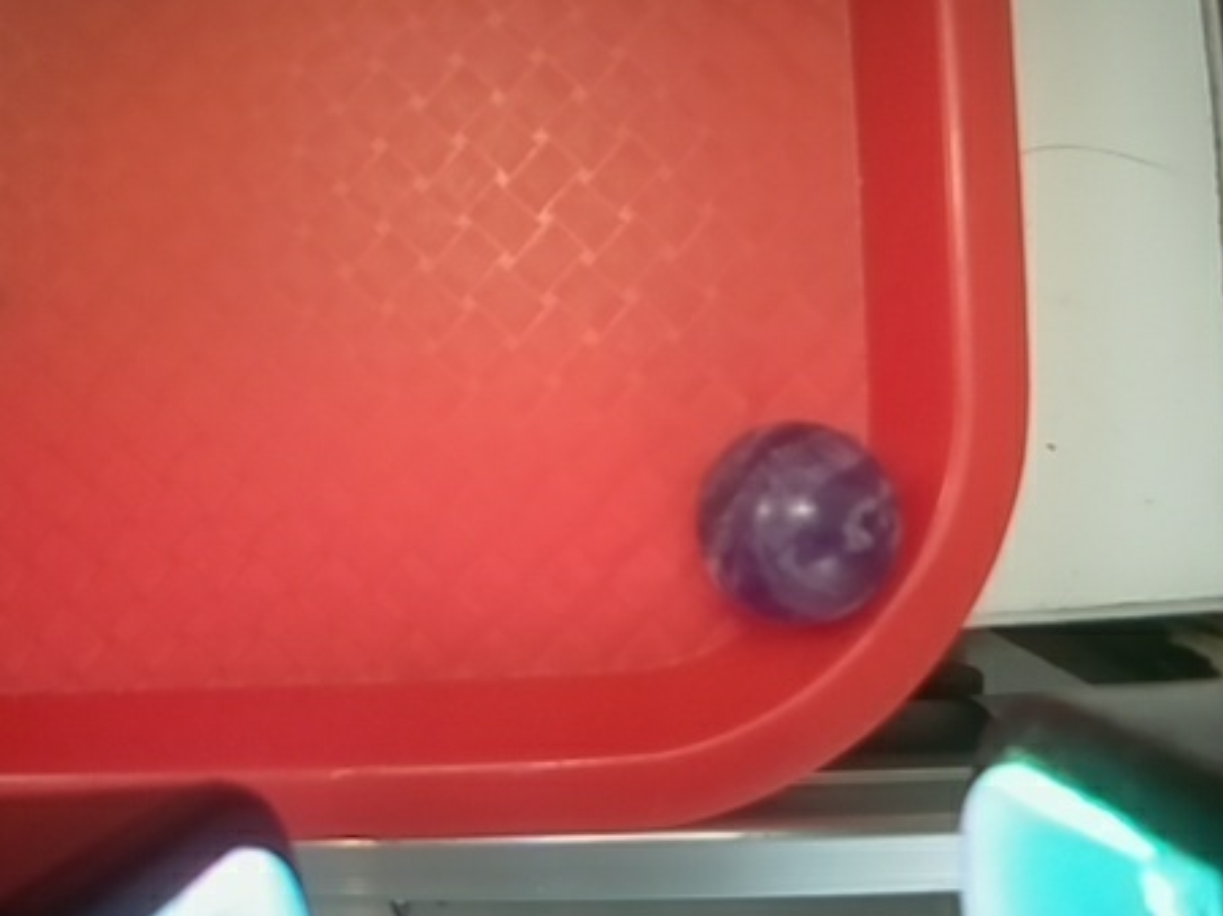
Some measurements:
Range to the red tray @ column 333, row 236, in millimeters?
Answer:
128mm.
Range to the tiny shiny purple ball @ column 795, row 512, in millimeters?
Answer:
106mm.
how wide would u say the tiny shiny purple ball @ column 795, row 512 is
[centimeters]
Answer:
2.5cm.
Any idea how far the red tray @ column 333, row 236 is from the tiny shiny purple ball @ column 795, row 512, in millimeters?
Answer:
78mm.
